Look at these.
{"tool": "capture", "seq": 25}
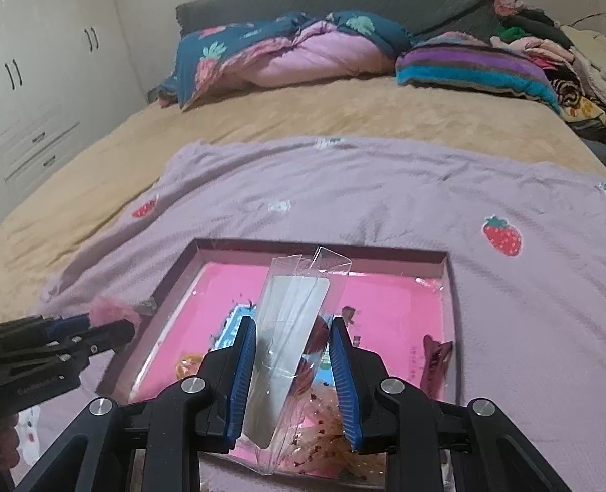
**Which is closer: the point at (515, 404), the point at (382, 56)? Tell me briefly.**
Pretty sure it's the point at (515, 404).

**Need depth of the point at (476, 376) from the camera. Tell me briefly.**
8.7 in or so.

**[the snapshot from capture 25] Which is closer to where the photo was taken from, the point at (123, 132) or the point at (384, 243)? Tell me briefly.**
The point at (384, 243) is the nearer one.

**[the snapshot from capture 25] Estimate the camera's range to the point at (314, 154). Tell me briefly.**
Maybe 21.6 in.

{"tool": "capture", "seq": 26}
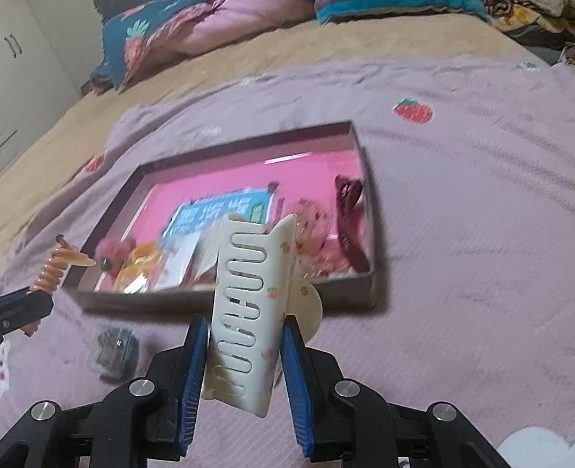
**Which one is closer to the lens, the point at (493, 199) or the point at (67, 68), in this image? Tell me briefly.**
the point at (493, 199)

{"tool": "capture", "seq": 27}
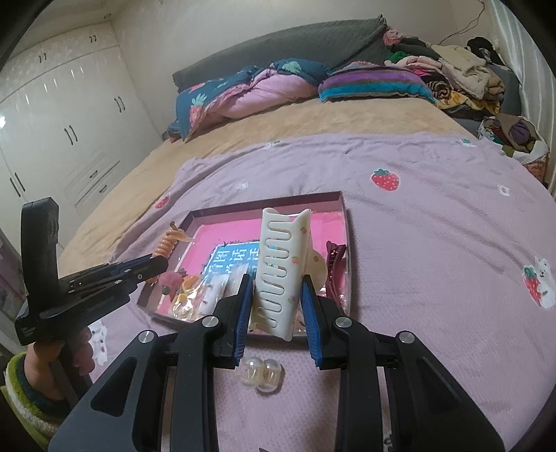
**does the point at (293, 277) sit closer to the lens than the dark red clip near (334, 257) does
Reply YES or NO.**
YES.

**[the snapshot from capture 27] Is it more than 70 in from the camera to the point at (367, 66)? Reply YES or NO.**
NO.

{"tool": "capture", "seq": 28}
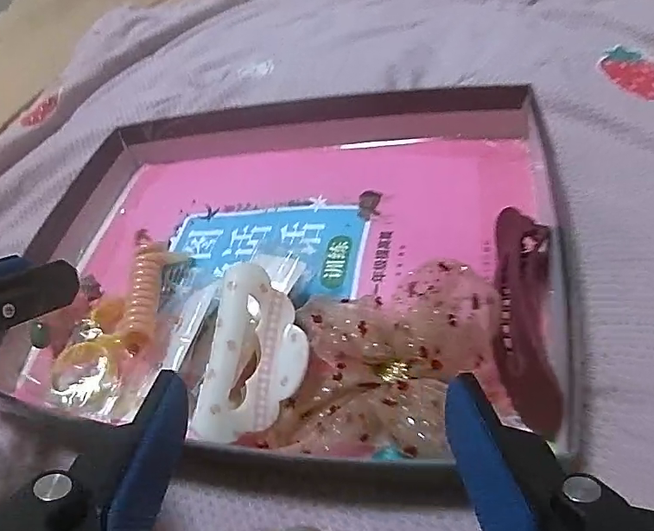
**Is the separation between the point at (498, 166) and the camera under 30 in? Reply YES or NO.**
YES.

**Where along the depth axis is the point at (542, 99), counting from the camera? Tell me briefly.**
It's 12.9 in away.

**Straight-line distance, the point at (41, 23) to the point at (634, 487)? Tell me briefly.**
Roughly 48.9 in in a straight line.

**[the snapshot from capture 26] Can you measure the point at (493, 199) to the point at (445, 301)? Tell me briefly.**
It's about 4.9 in.

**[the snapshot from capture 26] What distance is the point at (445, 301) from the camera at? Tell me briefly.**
8.6 in from the camera.

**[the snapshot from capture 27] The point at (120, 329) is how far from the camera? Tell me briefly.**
Approximately 10.9 in.

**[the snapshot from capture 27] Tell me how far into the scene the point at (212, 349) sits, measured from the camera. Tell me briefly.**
Somewhere near 2.6 in.

